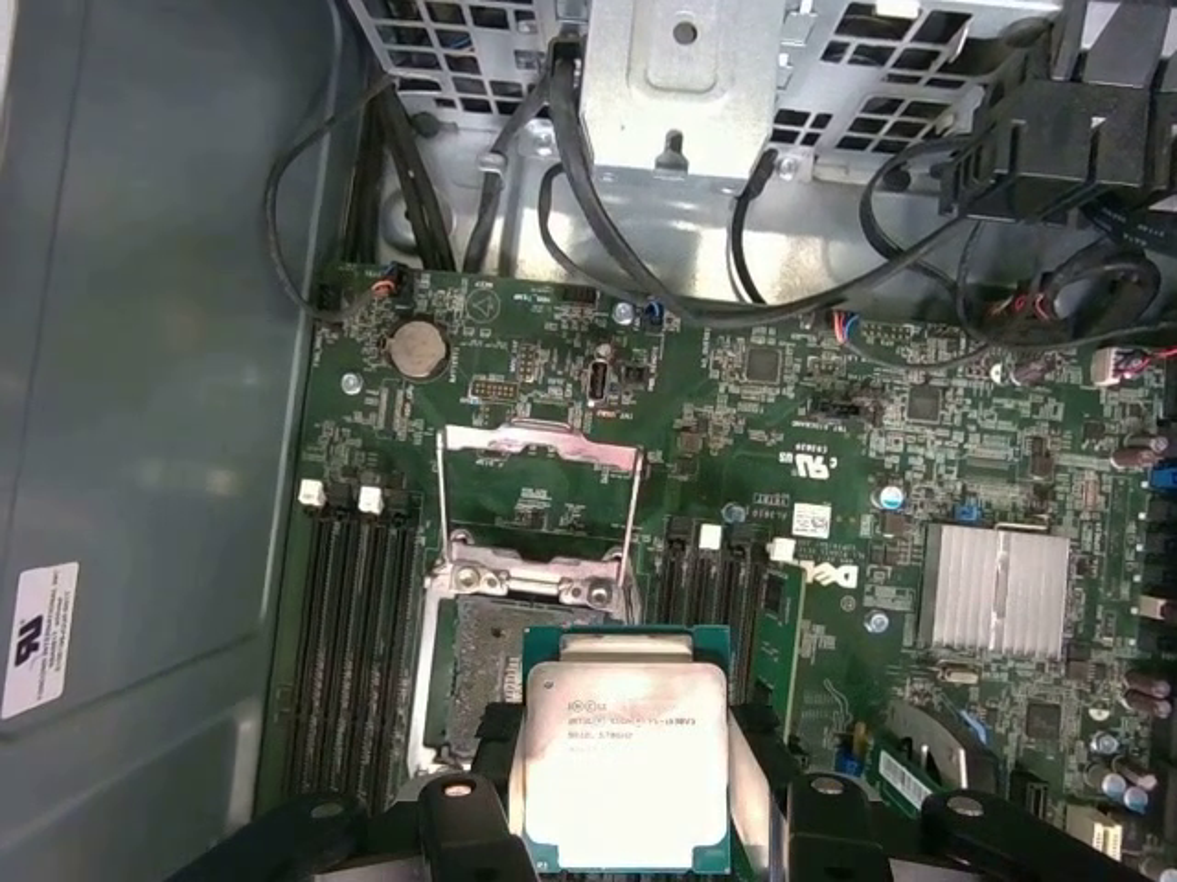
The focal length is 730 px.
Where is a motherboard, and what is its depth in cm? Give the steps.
Pixel: (922, 546)
Opposite edges: (288, 536), (1148, 586)
Apparent span = √((1148 - 288)² + (586 - 536)²) = 861 px
Real span ≈ 30.3 cm
Depth = focal length · real span / apparent span = 730 · 30.3 / 861 = 25.7 cm
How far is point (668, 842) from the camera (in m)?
0.154
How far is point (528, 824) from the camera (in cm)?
15.5
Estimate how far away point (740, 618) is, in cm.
25.3
